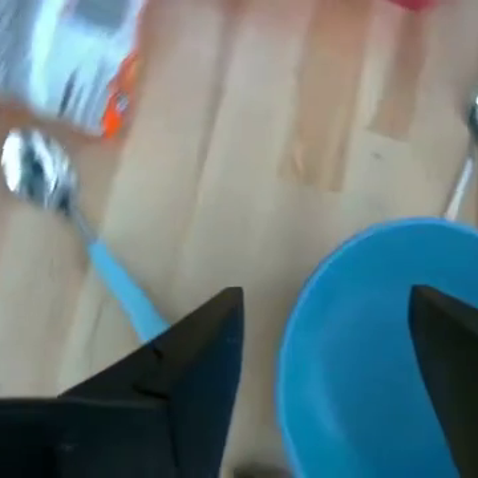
> To centre the blue bowl near (x=355, y=410) in the photo, should the blue bowl near (x=355, y=410) be slid left or right, as seen from the camera?
Left
> If grasping right here misses the orange-and-white food packet near (x=41, y=53), should the retry be further to the right or left in the camera view?
Left
> To open up the sideways distance to the light-blue-handled utensil near (x=39, y=173), should the arm shift left or right as seen by the wrist camera?
Right
